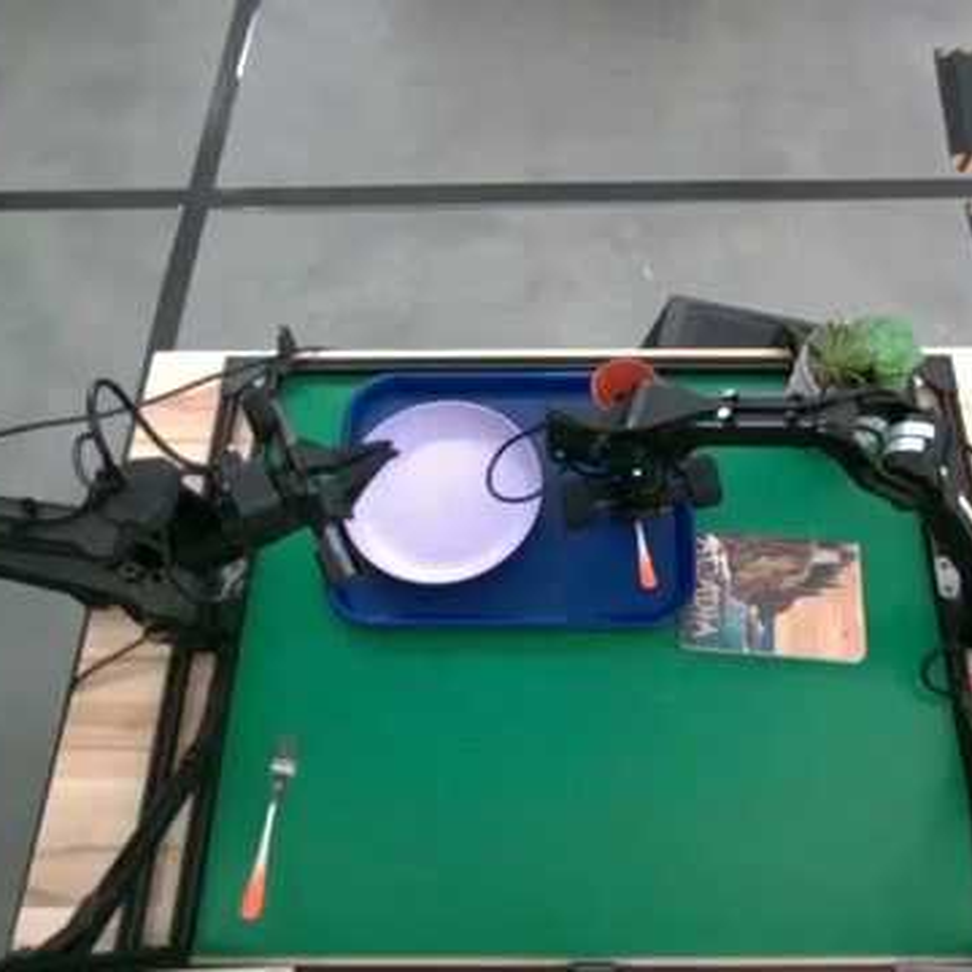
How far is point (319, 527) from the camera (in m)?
0.74
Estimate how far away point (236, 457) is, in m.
0.68
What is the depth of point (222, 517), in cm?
72.8
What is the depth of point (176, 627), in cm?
90.6
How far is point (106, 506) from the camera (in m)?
0.67
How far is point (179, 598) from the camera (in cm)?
90.8
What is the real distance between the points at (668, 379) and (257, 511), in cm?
39.1
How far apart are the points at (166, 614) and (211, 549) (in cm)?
21.7
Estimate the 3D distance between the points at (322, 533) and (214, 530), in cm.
8.9
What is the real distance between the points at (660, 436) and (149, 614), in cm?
55.3
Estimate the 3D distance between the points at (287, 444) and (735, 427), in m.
0.40
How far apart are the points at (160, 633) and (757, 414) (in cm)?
65.3
